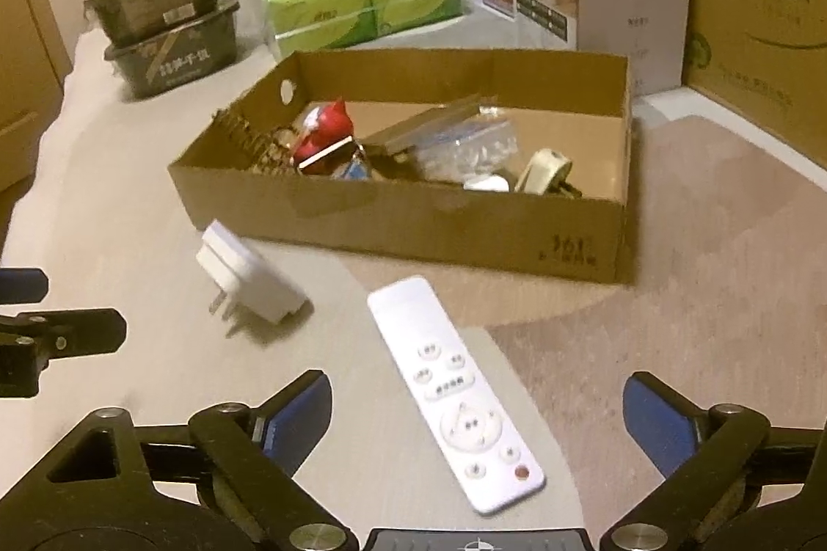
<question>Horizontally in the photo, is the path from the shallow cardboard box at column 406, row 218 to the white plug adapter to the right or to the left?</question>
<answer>left</answer>
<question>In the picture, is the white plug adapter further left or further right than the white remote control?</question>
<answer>left</answer>
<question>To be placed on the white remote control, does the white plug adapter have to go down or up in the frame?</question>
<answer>down</answer>
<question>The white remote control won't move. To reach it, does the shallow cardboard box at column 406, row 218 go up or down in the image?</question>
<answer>down</answer>
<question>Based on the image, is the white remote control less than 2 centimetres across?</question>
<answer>no</answer>
